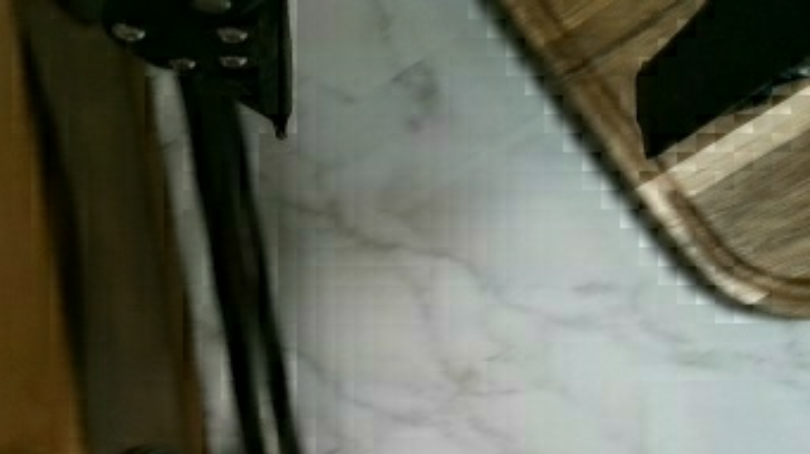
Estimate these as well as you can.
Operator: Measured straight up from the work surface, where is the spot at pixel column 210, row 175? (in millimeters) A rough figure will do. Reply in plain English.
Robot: Relative to the work surface, the height of the spot at pixel column 210, row 175 is 85 millimeters.
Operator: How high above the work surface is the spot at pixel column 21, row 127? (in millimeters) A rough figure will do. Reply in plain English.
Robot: Measured up from the work surface, the spot at pixel column 21, row 127 is at 128 millimeters.
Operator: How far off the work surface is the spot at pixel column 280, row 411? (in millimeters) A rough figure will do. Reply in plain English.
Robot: Relative to the work surface, the height of the spot at pixel column 280, row 411 is 81 millimeters.
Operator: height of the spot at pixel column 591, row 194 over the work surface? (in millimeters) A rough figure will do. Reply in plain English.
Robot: The spot at pixel column 591, row 194 is 0 millimeters above the work surface.
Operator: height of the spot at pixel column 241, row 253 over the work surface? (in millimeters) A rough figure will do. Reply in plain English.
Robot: Measured up from the work surface, the spot at pixel column 241, row 253 is at 85 millimeters.
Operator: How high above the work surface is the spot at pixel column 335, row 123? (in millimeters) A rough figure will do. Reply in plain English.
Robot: The spot at pixel column 335, row 123 is 0 millimeters above the work surface.
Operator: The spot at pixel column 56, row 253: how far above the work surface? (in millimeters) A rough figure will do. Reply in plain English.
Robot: Relative to the work surface, the height of the spot at pixel column 56, row 253 is 124 millimeters.
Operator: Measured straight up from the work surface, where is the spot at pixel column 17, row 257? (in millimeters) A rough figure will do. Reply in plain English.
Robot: Relative to the work surface, the height of the spot at pixel column 17, row 257 is 129 millimeters.
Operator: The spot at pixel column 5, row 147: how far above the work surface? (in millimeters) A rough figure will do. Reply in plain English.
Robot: The spot at pixel column 5, row 147 is 128 millimeters above the work surface.
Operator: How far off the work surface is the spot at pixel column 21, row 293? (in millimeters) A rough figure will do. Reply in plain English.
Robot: The spot at pixel column 21, row 293 is 129 millimeters above the work surface.
